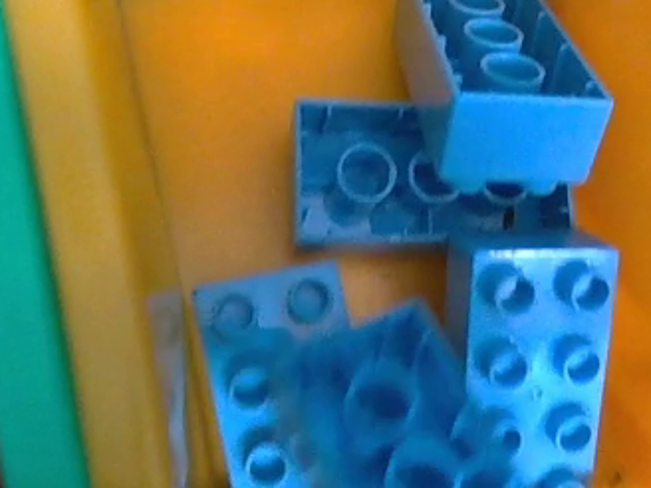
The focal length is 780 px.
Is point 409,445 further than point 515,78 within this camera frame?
No

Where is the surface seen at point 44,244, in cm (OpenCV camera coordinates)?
(-3.8, 0.0, 11.1)

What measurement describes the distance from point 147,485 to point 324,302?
6.8 centimetres

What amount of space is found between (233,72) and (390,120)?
0.044 meters

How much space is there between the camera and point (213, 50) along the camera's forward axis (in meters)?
0.194

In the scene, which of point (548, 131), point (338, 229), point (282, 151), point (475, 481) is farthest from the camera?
point (282, 151)

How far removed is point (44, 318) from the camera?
0.357 feet

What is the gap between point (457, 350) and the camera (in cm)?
16.1

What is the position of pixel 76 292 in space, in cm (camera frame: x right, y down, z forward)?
(-3.4, 0.7, 10.9)

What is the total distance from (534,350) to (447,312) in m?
0.023

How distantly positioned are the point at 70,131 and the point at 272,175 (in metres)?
0.080

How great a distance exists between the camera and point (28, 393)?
107 mm

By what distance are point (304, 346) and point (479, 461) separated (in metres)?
0.044

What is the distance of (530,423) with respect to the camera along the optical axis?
15.8 centimetres

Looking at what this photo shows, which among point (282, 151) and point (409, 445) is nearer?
point (409, 445)

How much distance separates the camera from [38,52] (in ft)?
0.374

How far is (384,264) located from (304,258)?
19mm

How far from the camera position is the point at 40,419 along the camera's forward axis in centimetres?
10.7

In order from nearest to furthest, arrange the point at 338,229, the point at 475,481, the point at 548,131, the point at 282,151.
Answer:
the point at 475,481
the point at 548,131
the point at 338,229
the point at 282,151

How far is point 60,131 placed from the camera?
0.369 ft

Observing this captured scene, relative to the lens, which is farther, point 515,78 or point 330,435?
point 515,78

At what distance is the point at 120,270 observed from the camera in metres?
0.110

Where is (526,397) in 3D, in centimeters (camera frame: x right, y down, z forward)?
(4.2, 3.2, 15.7)
